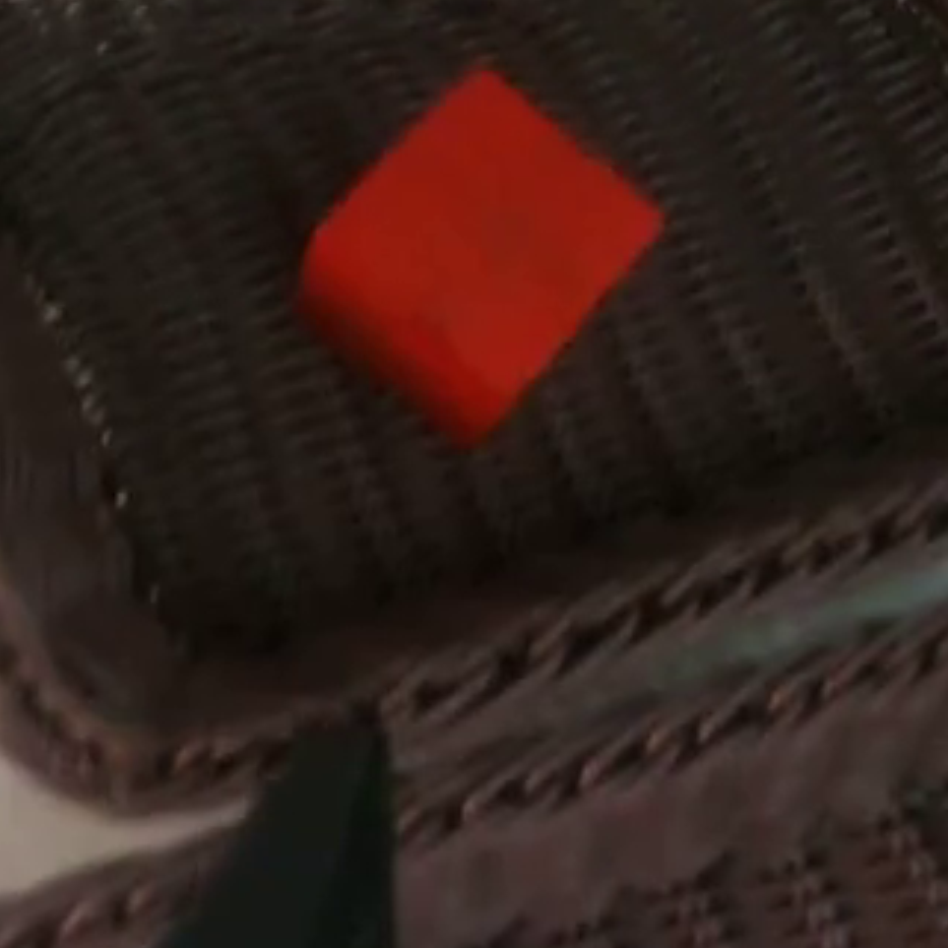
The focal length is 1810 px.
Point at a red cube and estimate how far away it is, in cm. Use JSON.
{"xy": [479, 249], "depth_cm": 33.9}
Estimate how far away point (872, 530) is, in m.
0.337
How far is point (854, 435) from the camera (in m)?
0.398
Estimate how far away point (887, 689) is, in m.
0.330
